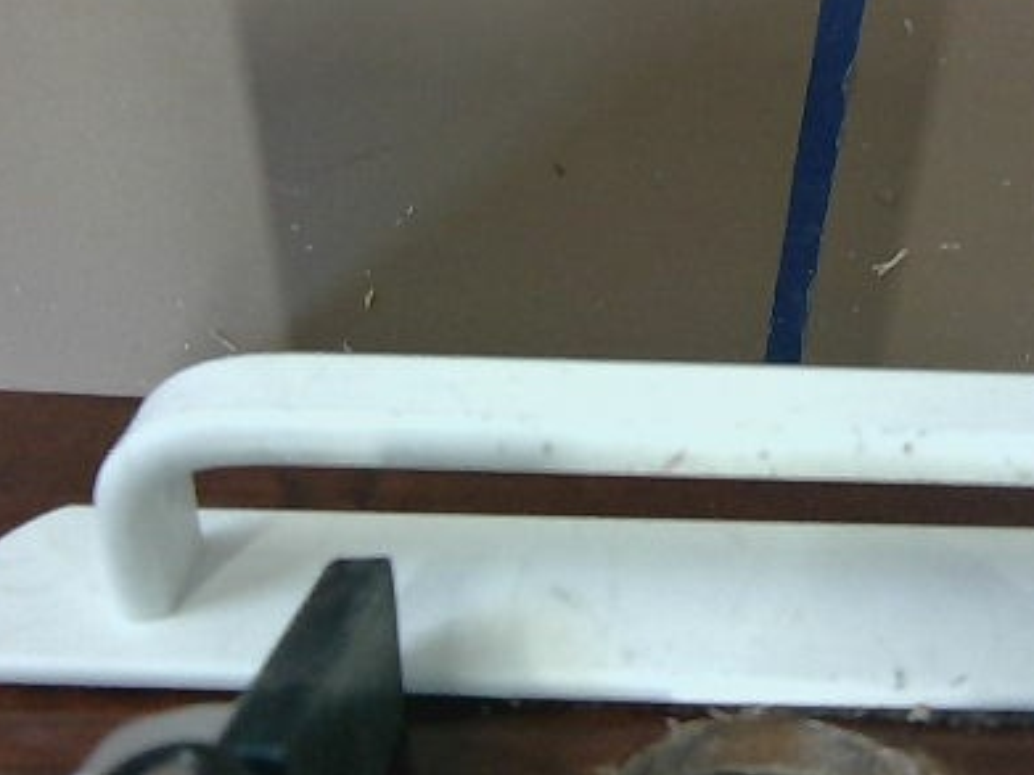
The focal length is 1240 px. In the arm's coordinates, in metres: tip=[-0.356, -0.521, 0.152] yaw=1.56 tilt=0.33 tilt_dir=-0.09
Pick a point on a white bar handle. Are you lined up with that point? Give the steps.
White bar handle: at (784, 432)
Where the gripper would land: (749, 103)
Error right in the image: about 0.002 m
Error up in the image: about 0.024 m (as if seen from straight overhead; perspective puts the point's pixel below the landing spot)
Image right, in the arm's axes = (cos(yaw), sin(yaw)) = (cos(1.56), sin(1.56)) = (0.011, 1.000)
Image up, in the arm's axes = (-sin(yaw), cos(yaw)) = (-1.000, 0.011)
Move = error right * image right + error up * image up = 0.002 * (0.011, 1.000) + 0.024 * (-1.000, 0.011) = (-0.024, 0.002) m
New position = tip + move = (-0.356, -0.521) + (-0.024, 0.002) = (-0.380, -0.519) m
Distance to move = sqrt((-0.024)^2 + 0.002^2) = 0.024 m
Lined up (within 0.02 m)? 0.024 >= 0.02, so no
